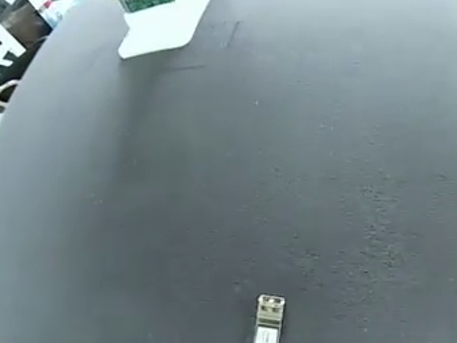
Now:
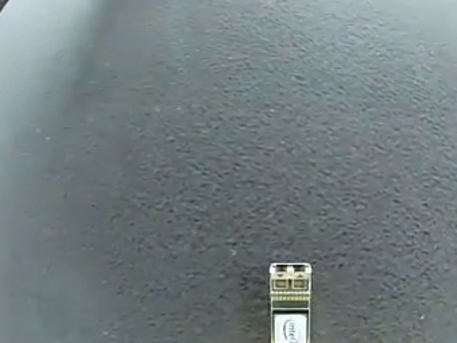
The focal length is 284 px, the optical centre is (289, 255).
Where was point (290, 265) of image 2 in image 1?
[272, 298]
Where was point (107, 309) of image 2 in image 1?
[142, 327]
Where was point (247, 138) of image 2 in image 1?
[240, 208]
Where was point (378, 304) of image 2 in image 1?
[333, 322]
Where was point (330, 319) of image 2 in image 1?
[299, 332]
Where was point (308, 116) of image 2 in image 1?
[282, 191]
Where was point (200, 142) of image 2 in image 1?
[208, 211]
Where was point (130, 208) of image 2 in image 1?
[160, 256]
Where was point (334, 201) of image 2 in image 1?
[300, 252]
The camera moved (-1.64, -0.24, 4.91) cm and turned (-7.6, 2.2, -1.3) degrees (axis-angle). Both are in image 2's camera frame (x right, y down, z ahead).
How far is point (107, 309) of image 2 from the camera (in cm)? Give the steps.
In image 1: (142, 327)
Lens distortion: too large to triangulate
Estimated depth ≈ 10.0 cm
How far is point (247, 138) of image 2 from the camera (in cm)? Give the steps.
In image 1: (240, 208)
Lens distortion: too large to triangulate
Estimated depth ≈ 10.3 cm
